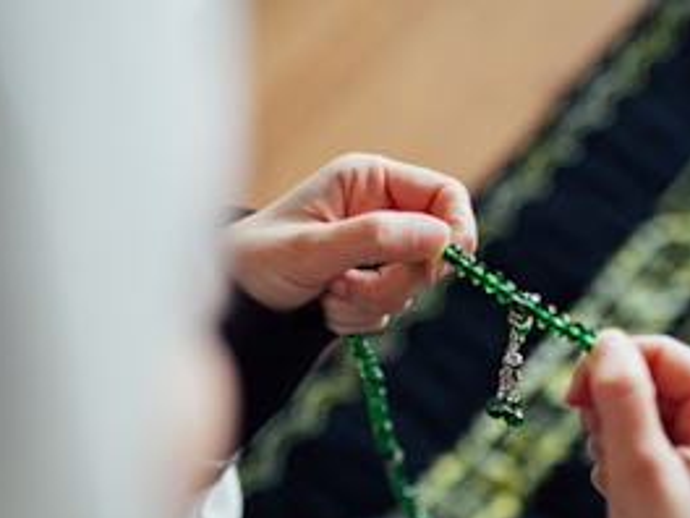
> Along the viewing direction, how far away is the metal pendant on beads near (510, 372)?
0.597 m
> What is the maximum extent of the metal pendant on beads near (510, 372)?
0.036 m
